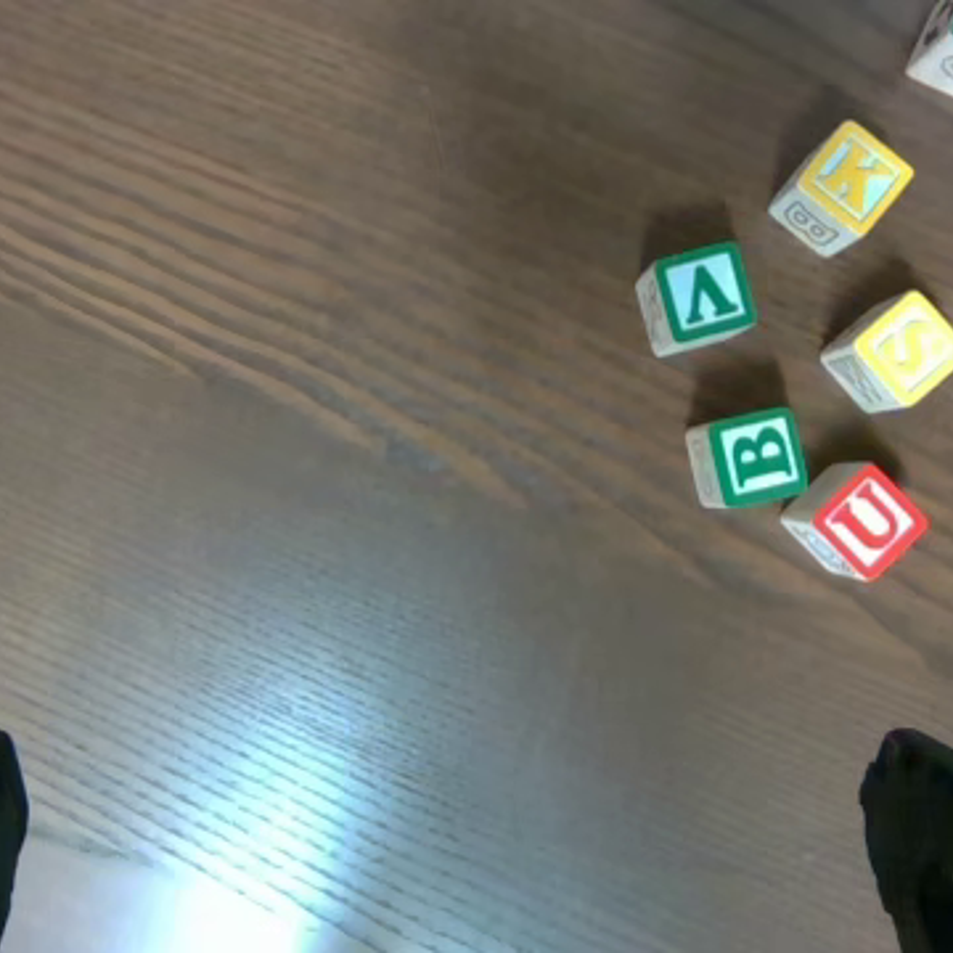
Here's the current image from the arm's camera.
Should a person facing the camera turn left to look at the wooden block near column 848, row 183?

yes

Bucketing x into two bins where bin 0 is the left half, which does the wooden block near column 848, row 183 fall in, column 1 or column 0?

column 1

